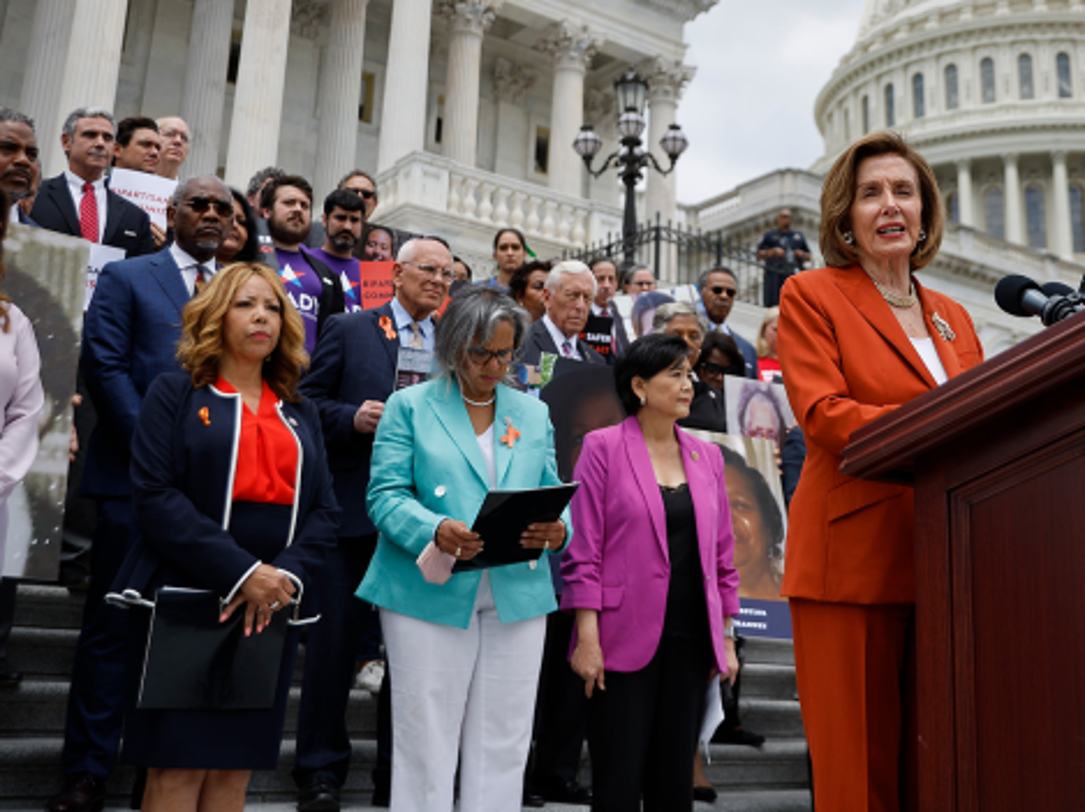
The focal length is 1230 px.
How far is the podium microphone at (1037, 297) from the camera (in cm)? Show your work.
Opposite edges: (996, 284), (1084, 303)
True size parallel to the image plane ~ 25.4 cm
Size in pixels = sqrt((1084 - 996)**2 + (303 - 284)**2) = 90 px
Depth = focal length * true size / size in pixels = 1230 * 25.4 / 90 = 347.1 cm
